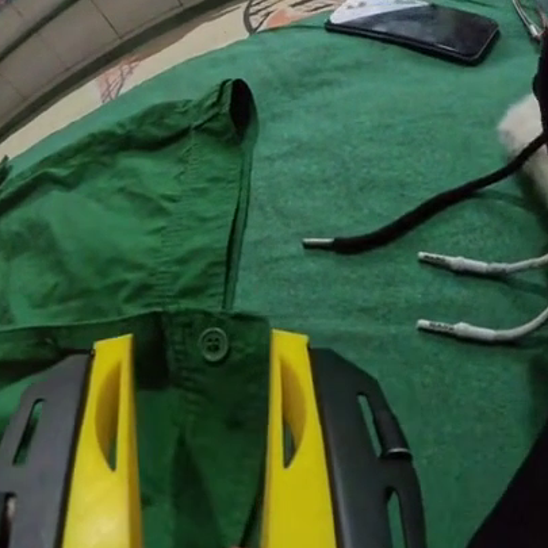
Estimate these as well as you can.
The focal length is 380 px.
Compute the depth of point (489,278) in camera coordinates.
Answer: 21 cm
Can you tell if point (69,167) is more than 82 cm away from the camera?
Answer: no
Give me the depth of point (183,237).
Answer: 29 cm
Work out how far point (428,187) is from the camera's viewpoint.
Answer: 26 cm
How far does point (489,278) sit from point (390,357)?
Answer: 8 cm
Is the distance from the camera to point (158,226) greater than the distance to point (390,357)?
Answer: yes
